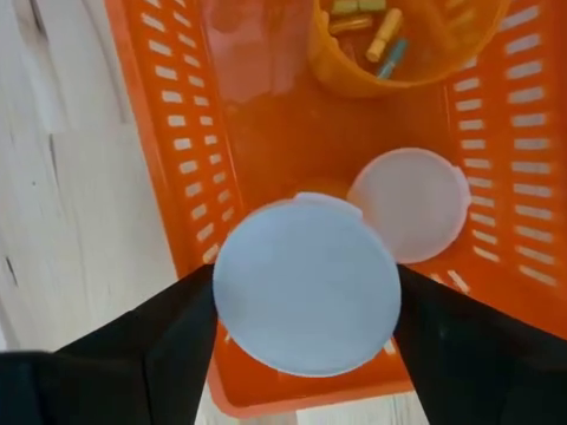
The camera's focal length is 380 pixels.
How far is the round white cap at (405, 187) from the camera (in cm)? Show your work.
True span: about 4.4 cm
Edges: (380, 155), (450, 242)
Span in pixels = sqrt((450 - 380)^2 + (242 - 155)^2) = 112 px
Depth = focal length * true span / span in pixels = 380 * 4.4 / 112 = 14.9 cm
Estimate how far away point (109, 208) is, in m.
0.16
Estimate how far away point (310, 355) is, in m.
0.08
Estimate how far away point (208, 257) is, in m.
0.12
